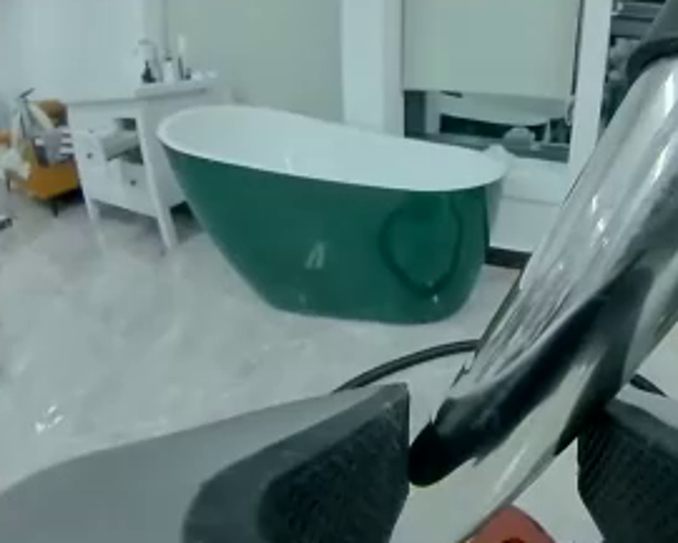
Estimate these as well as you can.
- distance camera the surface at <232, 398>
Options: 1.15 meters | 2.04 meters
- 1.15 meters
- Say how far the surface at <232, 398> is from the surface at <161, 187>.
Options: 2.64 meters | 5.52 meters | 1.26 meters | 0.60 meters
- 1.26 meters
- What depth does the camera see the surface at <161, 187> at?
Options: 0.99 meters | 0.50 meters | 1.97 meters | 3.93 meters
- 1.97 meters
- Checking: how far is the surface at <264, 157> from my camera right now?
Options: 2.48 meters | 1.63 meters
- 1.63 meters
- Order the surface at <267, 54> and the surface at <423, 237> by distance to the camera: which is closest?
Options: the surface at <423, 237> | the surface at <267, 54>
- the surface at <423, 237>
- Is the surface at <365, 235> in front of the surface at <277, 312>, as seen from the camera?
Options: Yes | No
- Yes
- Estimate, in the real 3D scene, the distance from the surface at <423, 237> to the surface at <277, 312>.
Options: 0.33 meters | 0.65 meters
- 0.65 meters
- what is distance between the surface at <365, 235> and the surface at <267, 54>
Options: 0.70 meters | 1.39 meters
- 1.39 meters
